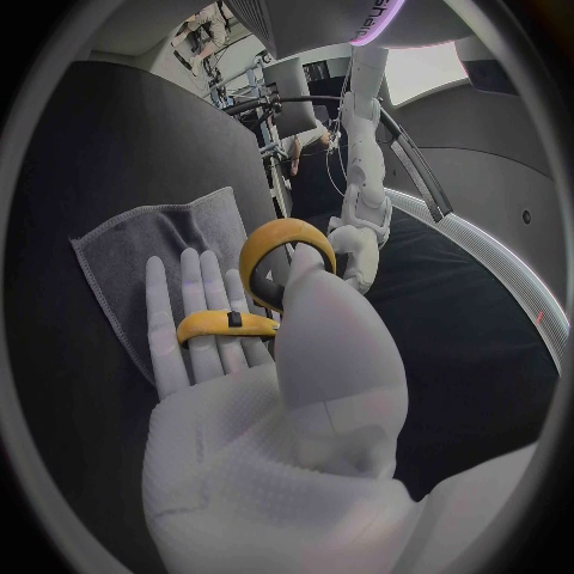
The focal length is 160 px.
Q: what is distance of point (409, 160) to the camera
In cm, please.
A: About 49.3cm.
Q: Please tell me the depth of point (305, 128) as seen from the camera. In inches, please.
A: About 41.2in.
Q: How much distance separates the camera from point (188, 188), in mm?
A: About 192mm.
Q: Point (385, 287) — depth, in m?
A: About 1.043m.
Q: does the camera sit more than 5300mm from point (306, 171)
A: No.
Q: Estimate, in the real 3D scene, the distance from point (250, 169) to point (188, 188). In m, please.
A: About 0.333m.
